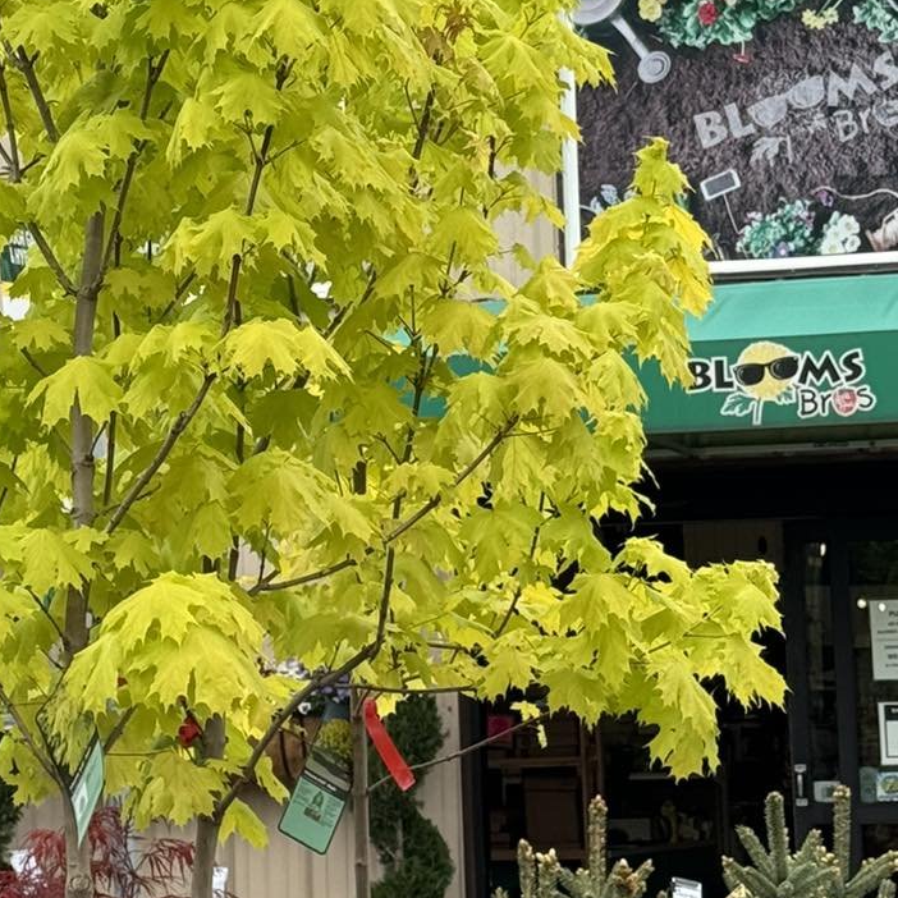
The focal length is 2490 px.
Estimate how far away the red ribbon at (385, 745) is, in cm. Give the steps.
Edges: (363, 703), (411, 790)
Actual span ≈ 34.4 cm
Span in pixels = √((411 − 363)² + (790 − 703)²) = 99 px
Distance = focal length × actual span / span in pixels = 2490 × 34.4 / 99 = 865.2 cm
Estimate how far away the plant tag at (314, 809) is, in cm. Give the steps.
Edges: (335, 761), (299, 845)
Actual span ≈ 31.7 cm
Span in pixels = √((335 − 299)² + (845 − 761)²) = 91 px
Distance = focal length × actual span / span in pixels = 2490 × 31.7 / 91 = 867.4 cm
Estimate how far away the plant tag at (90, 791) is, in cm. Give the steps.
Edges: (97, 742), (80, 841)
Actual span ≈ 24.8 cm
Span in pixels = √((97 − 80)² + (841 − 742)²) = 100 px
Distance = focal length × actual span / span in pixels = 2490 × 24.8 / 100 = 617.5 cm
